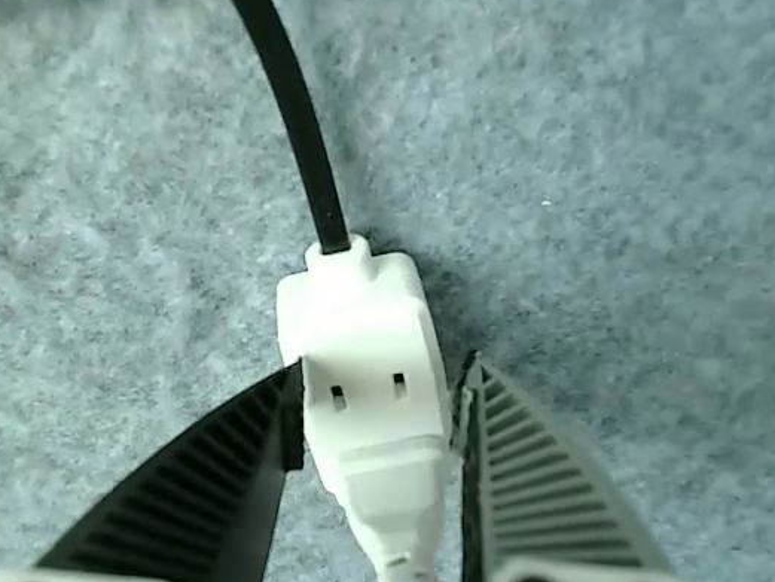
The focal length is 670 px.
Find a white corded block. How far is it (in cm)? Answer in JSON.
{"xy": [354, 319], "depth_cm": 11.6}
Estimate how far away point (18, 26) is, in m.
0.10
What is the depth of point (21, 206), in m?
0.12
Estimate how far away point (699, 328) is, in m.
0.14
